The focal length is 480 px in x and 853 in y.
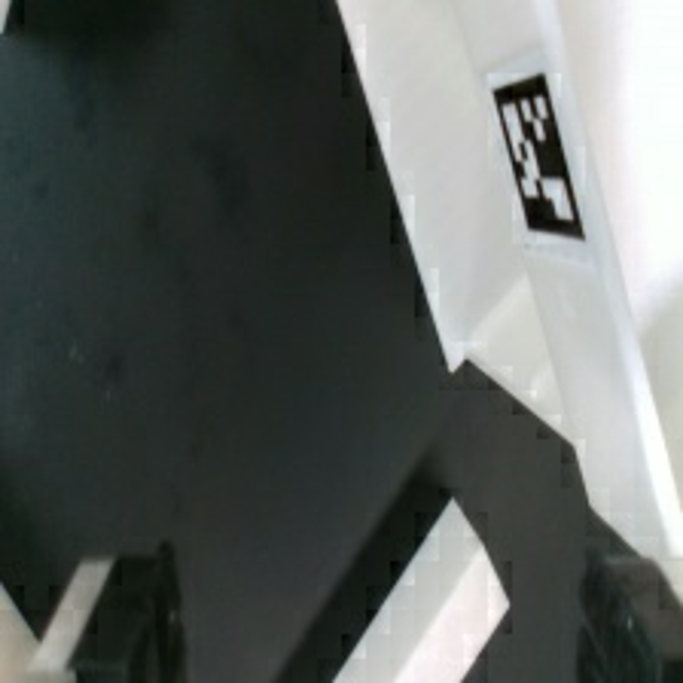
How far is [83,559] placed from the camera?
7.71 inches

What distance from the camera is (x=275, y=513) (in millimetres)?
209

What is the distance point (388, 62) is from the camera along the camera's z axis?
0.658 ft

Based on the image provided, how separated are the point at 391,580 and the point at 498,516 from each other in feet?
0.178

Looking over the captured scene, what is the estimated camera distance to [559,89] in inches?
3.33

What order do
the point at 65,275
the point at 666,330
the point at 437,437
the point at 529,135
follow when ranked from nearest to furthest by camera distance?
the point at 529,135, the point at 666,330, the point at 65,275, the point at 437,437

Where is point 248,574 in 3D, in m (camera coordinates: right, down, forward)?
(-0.042, 0.058, 0.209)

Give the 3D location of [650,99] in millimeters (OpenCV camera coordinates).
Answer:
(73, -32, 116)

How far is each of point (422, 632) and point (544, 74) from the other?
14.4 cm

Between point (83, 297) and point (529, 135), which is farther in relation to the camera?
point (83, 297)

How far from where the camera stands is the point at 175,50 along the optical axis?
185 millimetres

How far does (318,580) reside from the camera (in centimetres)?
21.6

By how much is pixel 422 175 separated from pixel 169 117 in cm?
10.4

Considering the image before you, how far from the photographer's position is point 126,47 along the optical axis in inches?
7.16

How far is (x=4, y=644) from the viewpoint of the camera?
18.8 cm

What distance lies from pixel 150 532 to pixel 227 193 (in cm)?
8.5

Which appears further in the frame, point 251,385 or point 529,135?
point 251,385
